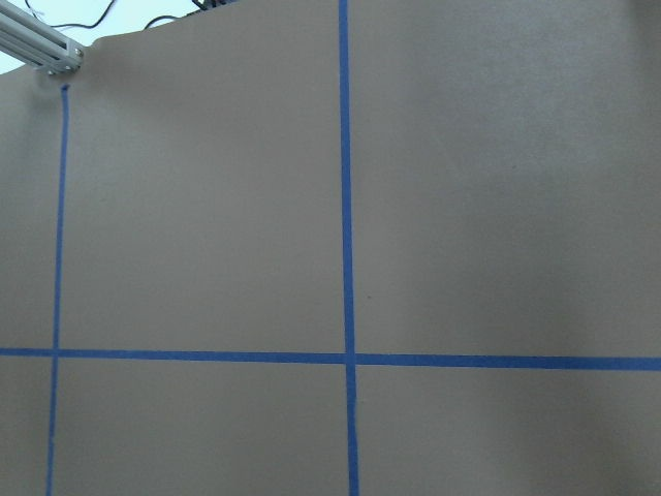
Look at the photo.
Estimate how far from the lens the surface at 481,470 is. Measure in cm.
39.7 centimeters
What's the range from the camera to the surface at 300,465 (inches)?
18.0 inches
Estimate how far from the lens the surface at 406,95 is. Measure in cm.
46.1 centimeters
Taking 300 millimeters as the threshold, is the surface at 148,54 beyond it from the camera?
Yes
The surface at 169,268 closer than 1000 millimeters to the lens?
Yes
